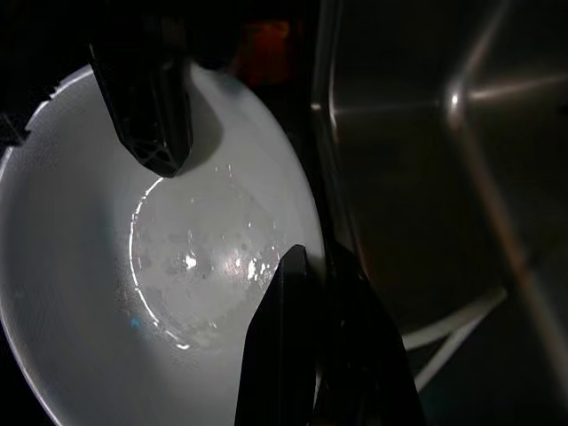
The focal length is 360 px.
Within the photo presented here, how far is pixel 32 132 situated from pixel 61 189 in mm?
27

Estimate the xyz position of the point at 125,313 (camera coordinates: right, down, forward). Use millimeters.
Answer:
(-71, 45, 158)

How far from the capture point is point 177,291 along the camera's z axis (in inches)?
5.96

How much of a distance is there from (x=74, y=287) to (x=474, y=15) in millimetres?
460

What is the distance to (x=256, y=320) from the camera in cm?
7.7

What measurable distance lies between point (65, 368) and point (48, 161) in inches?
3.26

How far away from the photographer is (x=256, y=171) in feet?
0.384

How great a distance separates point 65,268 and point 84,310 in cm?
2.0

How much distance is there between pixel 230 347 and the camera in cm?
13.9

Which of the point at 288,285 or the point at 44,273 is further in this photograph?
the point at 44,273

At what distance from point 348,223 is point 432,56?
23.0 cm

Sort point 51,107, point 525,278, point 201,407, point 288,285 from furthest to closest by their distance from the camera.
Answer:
point 525,278 → point 201,407 → point 51,107 → point 288,285

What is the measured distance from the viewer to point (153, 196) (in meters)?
0.149

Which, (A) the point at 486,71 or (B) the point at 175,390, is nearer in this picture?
(B) the point at 175,390

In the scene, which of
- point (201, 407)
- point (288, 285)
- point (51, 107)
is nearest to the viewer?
point (288, 285)

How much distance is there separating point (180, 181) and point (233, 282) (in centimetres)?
4.5

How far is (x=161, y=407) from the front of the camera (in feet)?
0.458

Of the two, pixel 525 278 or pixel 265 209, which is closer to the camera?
pixel 265 209

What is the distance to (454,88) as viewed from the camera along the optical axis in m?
0.460

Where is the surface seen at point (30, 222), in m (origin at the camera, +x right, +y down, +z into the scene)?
(-0.100, 0.004, 0.139)

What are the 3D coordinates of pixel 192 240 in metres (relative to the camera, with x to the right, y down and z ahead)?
(-0.039, 0.012, 0.146)

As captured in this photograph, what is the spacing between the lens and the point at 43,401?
14.4 centimetres

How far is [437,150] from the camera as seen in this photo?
18.22 inches
